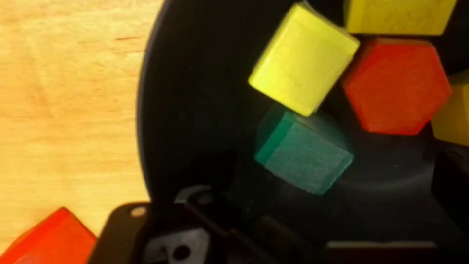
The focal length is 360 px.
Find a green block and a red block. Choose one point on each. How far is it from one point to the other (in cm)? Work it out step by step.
Green block: pixel (303, 148), depth ≈ 14.3 cm
Red block: pixel (397, 89), depth ≈ 13.8 cm
Difference across the image ≈ 4.2 cm
Depth difference = 14.3 - 13.8 = 0.5 cm
Distance = √(difference across the image² + depth difference²) = √(4.2² + 0.5²) = 4.2 cm
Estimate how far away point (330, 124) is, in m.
0.160
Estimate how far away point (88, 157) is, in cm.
19.6
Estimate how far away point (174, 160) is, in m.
0.125
